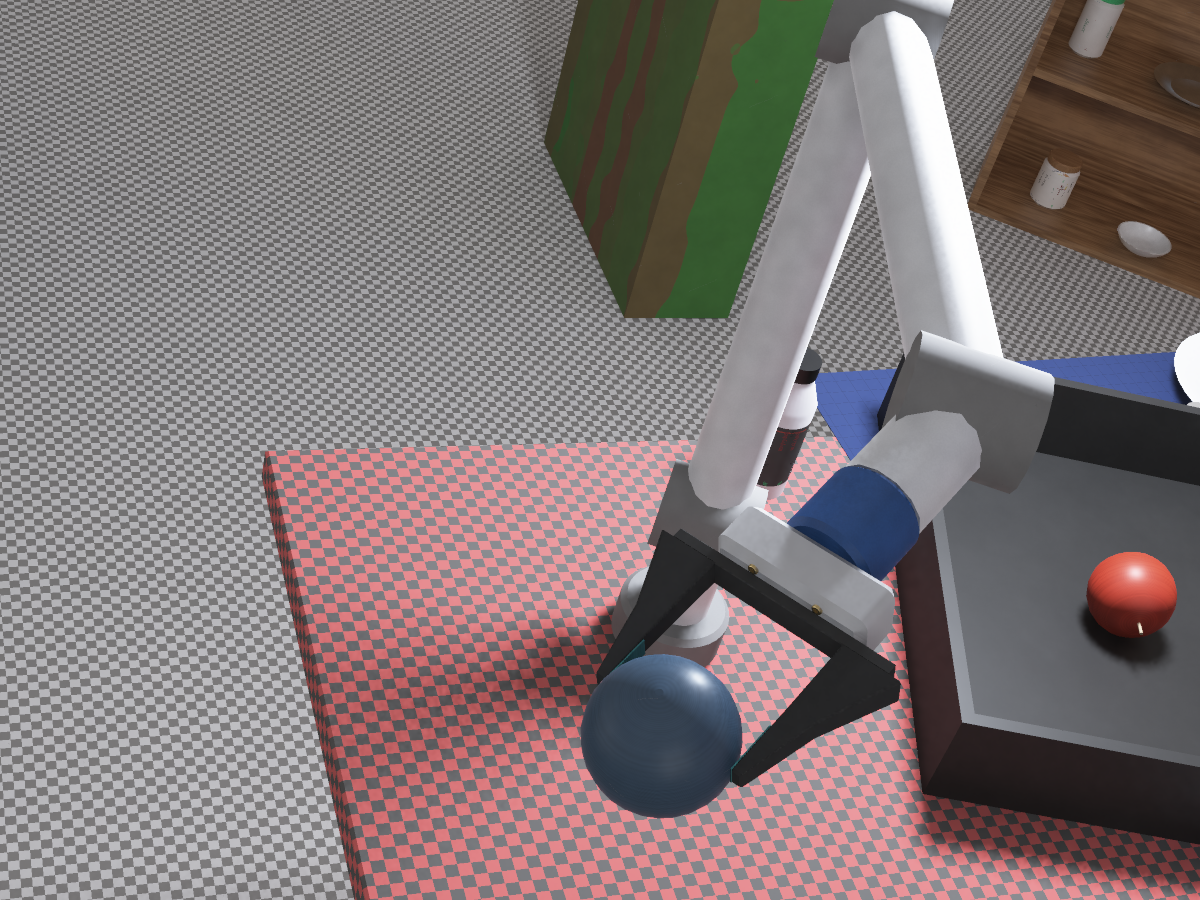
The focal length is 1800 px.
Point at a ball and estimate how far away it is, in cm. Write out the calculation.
Pixel: (661, 736)
Opposite edges: (662, 654), (662, 817)
Size in the image = 817 - 654 = 163 px
Physical size ≈ 6.5 cm
Distance = focal length * physical size / size in the image = 1800 * 6.5 / 163 = 71.8 cm
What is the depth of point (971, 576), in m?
1.379
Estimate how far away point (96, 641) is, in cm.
211.8
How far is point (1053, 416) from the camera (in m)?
1.492
